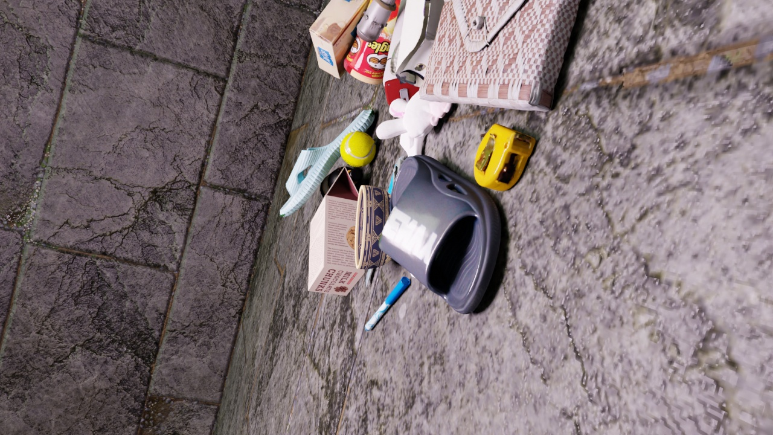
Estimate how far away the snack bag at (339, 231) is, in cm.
97.5
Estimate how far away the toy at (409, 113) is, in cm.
73.5
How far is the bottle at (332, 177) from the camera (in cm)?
107.6
